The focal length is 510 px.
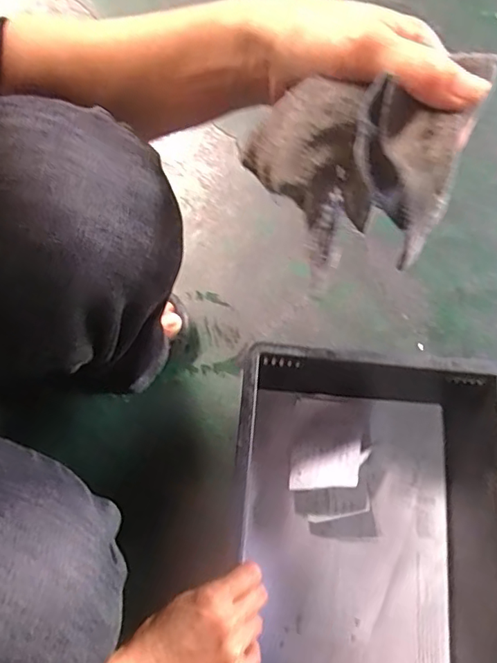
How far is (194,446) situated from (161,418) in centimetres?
5.3

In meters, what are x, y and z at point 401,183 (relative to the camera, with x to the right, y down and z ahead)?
(0.067, -0.064, 0.228)

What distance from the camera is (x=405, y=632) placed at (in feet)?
1.56

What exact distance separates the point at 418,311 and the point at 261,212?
0.24m

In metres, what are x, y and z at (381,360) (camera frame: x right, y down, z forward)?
(0.122, 0.028, 0.464)

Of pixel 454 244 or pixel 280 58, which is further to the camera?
pixel 454 244

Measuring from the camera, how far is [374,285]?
2.101 ft

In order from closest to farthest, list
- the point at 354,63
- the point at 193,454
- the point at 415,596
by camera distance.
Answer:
1. the point at 354,63
2. the point at 415,596
3. the point at 193,454

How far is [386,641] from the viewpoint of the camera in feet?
1.55

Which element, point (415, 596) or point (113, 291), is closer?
point (113, 291)

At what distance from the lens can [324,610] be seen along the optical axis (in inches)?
19.06

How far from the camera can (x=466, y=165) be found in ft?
2.36

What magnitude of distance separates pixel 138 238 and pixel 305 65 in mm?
112

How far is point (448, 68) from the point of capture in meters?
0.22

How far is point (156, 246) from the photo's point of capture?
0.817 feet

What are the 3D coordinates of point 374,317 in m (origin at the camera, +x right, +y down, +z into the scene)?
(0.156, -0.016, 0.626)

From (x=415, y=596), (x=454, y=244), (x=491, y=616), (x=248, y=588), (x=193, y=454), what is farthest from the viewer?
(x=454, y=244)

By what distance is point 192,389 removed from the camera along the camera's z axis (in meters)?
0.60

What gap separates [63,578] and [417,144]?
0.772ft

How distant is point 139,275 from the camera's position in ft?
0.80

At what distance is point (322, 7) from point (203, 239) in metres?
0.44

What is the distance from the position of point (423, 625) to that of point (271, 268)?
1.433ft

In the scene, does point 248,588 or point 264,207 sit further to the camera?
point 264,207
